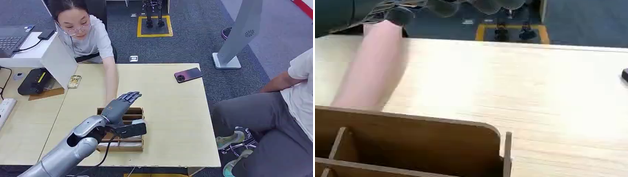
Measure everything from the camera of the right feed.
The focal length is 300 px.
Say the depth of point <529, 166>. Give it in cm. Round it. 32
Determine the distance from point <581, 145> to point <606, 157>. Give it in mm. 27
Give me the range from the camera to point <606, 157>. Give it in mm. 333
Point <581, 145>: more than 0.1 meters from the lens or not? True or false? True.
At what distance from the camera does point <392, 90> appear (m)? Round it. 0.44
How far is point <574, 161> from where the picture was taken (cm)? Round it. 33
